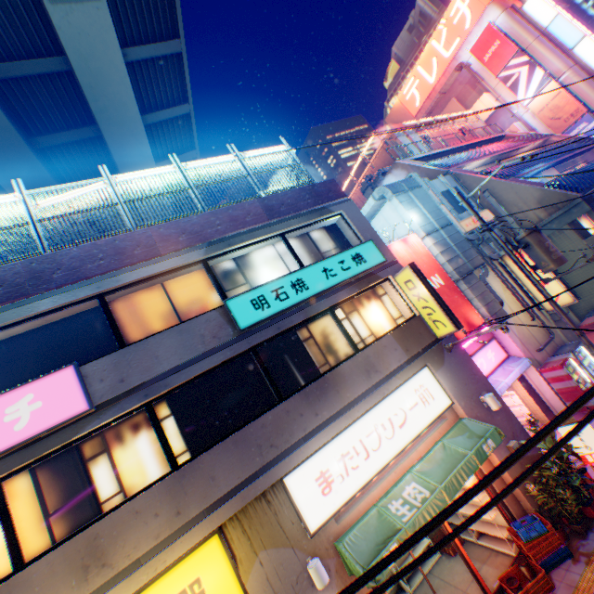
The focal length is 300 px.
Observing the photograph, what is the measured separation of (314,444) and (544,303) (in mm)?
13637

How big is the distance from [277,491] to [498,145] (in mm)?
30819

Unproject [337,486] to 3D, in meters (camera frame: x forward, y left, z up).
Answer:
(7.12, -0.97, -4.55)

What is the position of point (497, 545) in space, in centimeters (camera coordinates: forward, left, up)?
(861, -582, -720)

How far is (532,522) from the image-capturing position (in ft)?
24.0

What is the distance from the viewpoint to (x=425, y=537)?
9922 millimetres

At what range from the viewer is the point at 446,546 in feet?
31.9

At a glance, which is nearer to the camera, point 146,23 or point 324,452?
point 324,452

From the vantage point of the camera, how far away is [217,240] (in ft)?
29.5

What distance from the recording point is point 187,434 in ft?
23.6

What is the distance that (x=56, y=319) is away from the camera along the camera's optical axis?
24.4 feet

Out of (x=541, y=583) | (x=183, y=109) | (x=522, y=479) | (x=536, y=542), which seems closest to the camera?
(x=522, y=479)

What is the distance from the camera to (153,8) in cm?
1392

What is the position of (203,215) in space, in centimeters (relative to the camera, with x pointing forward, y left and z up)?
(920, 289, 252)

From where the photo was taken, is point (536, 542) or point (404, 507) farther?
point (536, 542)

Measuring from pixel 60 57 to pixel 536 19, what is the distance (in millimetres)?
41415

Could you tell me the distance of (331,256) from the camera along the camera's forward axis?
9859mm

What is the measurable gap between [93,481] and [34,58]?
688 inches

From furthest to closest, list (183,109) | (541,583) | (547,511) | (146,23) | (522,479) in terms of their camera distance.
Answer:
(183,109) → (146,23) → (547,511) → (541,583) → (522,479)

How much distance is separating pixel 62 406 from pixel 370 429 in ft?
23.5

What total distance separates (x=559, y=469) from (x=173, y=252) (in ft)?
39.5

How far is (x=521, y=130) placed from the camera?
3039 centimetres

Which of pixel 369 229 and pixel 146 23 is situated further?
pixel 146 23
